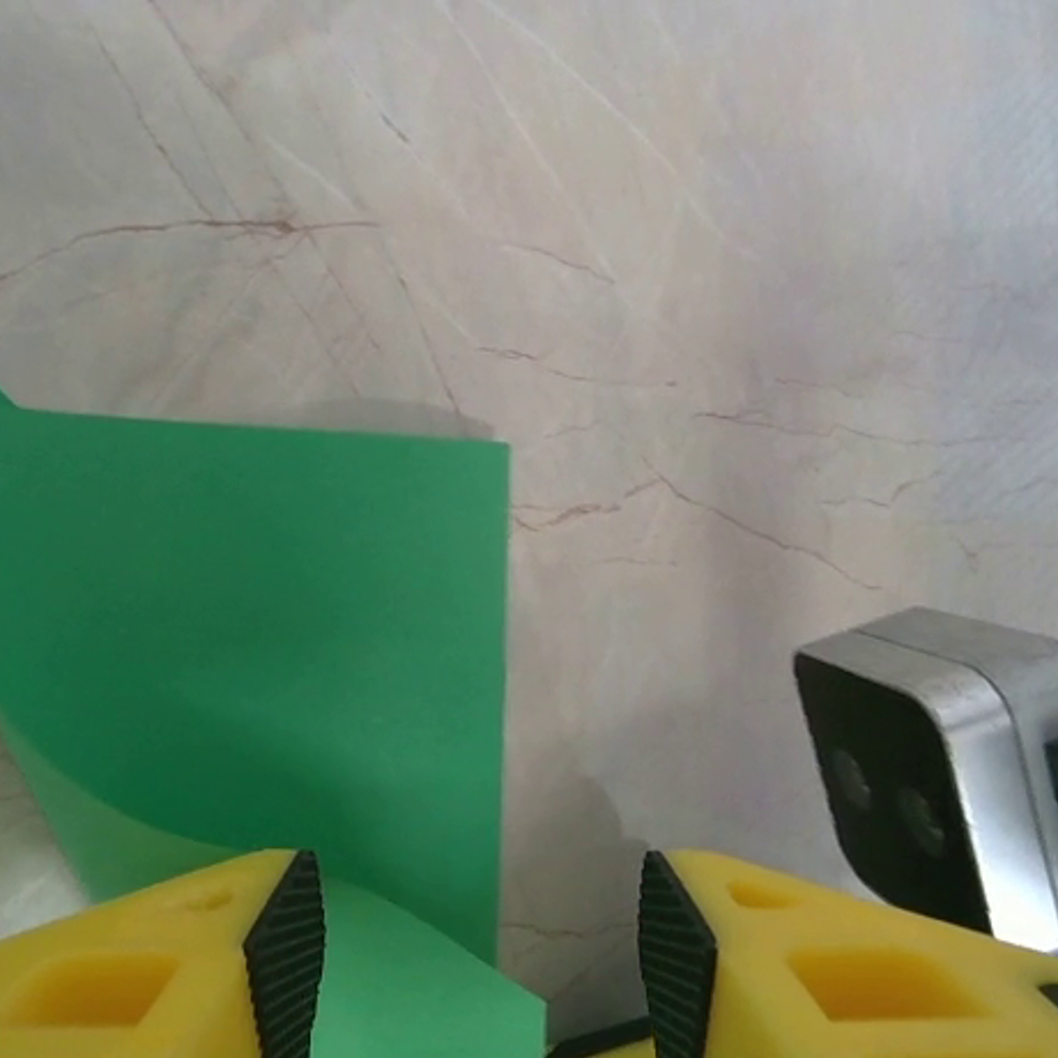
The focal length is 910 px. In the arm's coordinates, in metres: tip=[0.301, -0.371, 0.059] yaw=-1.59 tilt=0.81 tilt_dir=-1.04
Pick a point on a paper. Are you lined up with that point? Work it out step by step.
Paper: pixel (258, 622)
Where the gripper would land, going straight down: (288, 804)
Offset right in the image ≈ -0.004 m
Offset up in the image ≈ 0.025 m
Image right, in the arm's axes = (cos(yaw), sin(yaw)) = (cos(-1.59), sin(-1.59)) = (-0.019, -1.000)
Image up, in the arm's axes = (-sin(yaw), cos(yaw)) = (1.000, -0.019)
Move = offset right × image right + offset up × image up = -0.004 × (-0.019, -1.000) + 0.025 × (1.000, -0.019) = (0.025, 0.004) m
New position = tip + move = (0.301, -0.371) + (0.025, 0.004) = (0.326, -0.367) m
Length of the move = √(0.025² + 0.004²) = 0.025 m
Lined up (within 0.02 m)? 0.025 ≥ 0.02, so no
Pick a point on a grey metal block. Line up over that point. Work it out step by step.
Grey metal block: pixel (946, 769)
Where the gripper would land, going straight down: (288, 804)
Offset right in the image ≈ 0.060 m
Offset up in the image ≈ 0.006 m
Image right, in the arm's axes = (cos(yaw), sin(yaw)) = (cos(-1.59), sin(-1.59)) = (-0.019, -1.000)
Image up, in the arm's axes = (-sin(yaw), cos(yaw)) = (1.000, -0.019)
Move = offset right × image right + offset up × image up = 0.060 × (-0.019, -1.000) + 0.006 × (1.000, -0.019) = (0.005, -0.060) m
New position = tip + move = (0.301, -0.371) + (0.005, -0.060) = (0.306, -0.431) m
Length of the move = √(0.005² + (-0.060)²) = 0.060 m
Lined up already (within 0.02 m)? 0.060 ≥ 0.02, so no
